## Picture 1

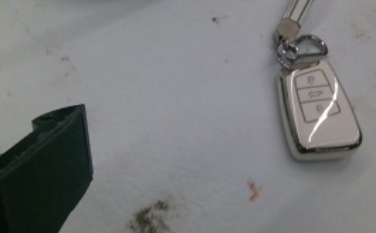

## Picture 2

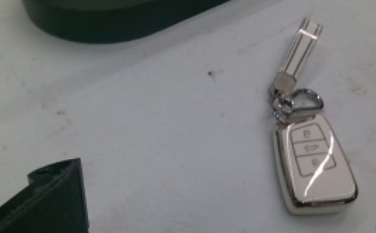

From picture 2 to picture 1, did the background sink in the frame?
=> No
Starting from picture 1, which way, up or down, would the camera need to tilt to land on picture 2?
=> Up
